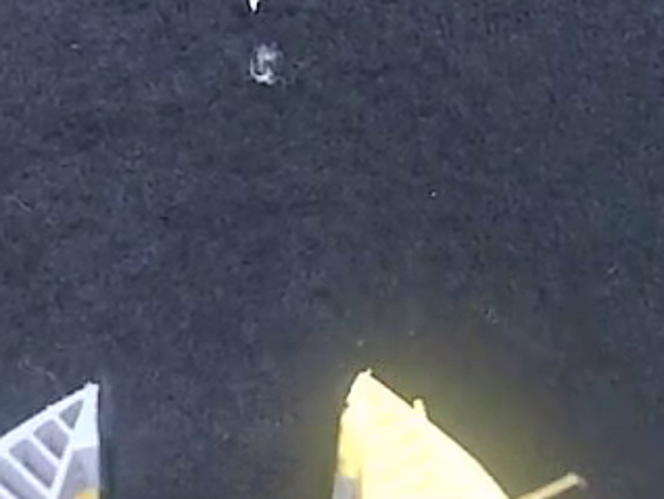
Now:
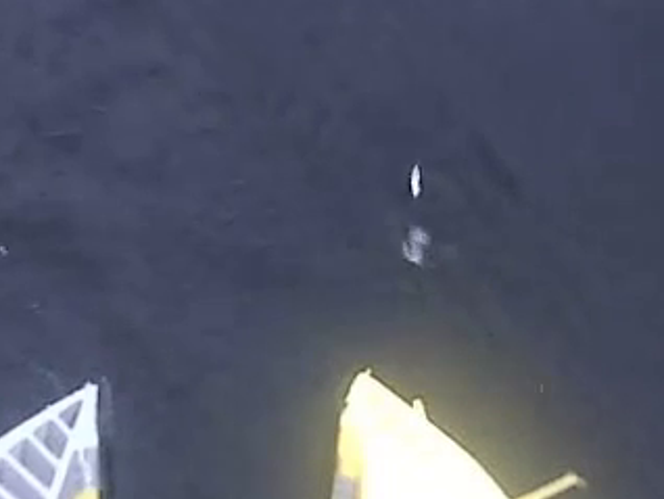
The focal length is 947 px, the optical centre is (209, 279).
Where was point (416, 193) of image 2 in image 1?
[255, 6]
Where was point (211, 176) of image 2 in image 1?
[19, 31]
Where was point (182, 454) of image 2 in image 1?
[42, 332]
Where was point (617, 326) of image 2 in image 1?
[505, 109]
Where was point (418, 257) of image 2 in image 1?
[272, 77]
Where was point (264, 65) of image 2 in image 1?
out of view
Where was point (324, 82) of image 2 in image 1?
out of view
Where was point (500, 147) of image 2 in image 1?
out of view
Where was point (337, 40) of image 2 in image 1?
out of view
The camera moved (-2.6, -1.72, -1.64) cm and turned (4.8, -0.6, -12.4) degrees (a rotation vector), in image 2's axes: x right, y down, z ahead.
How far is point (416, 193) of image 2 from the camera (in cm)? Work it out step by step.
In image 1: (255, 6)
Lens distortion: small
Corrected for the turn = (255, 6) rotated by (-4.8, 0.6, 12.4) degrees = (312, 106)
Shift in x = 312 − 416 = -104 px
Pixels from centre = 312 − 209 = 103 px
Depth = (focal length × move right − pixels from centre × move ahead) ÷ shift = (947 × (-2.6) − 103 × (-1.64)) ÷ (-104) = (-2462.2 − (-168.92)) ÷ (-104) = -2293.28 ÷ (-104) = 22.1 cm
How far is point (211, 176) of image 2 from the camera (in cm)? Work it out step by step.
In image 1: (19, 31)
Lens distortion: small
Corrected for the turn = (19, 31) rotated by (-4.8, 0.6, 12.4) degrees = (81, 81)
Shift in x = 81 − 211 = -130 px
Pixels from centre = 81 − 209 = -128 px
Depth = (focal length × move right − pixels from centre × move ahead) ÷ shift = (947 × (-2.6) − (-128) × (-1.64)) ÷ (-130) = (-2462.2 − 209.92) ÷ (-130) = -2672.12 ÷ (-130) = 20.6 cm
